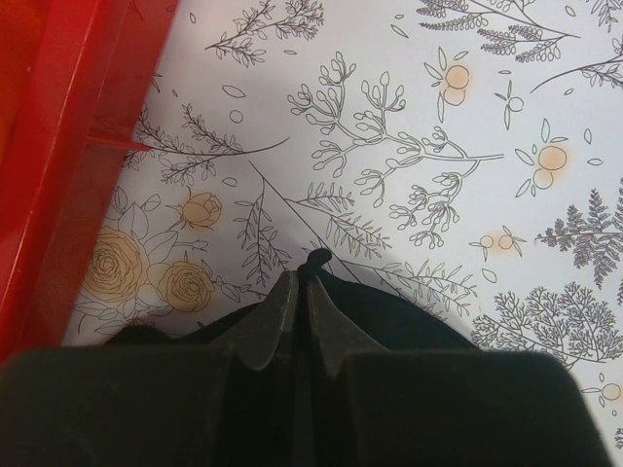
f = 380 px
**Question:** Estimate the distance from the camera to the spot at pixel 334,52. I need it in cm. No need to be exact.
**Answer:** ~17 cm

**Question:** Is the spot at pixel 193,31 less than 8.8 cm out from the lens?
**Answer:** no

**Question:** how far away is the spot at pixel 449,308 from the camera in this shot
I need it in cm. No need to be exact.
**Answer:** ~19 cm

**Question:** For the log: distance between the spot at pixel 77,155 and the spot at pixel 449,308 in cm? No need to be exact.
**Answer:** ~17 cm

